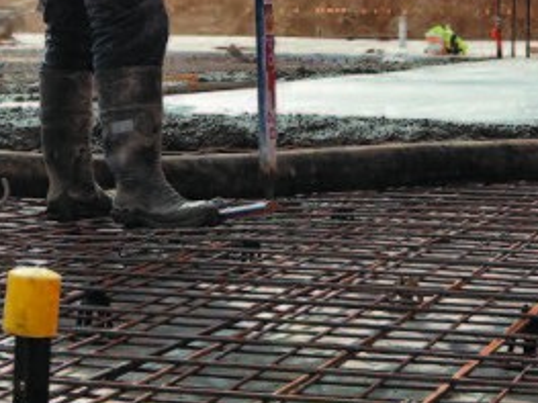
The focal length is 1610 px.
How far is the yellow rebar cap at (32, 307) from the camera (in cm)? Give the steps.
Endpoints: (32, 266), (32, 338)
Physical size ≈ 7.7 cm
Apparent size = 338 - 266 = 72 px
Depth = focal length · physical size / apparent size = 1610 · 7.7 / 72 = 172.2 cm
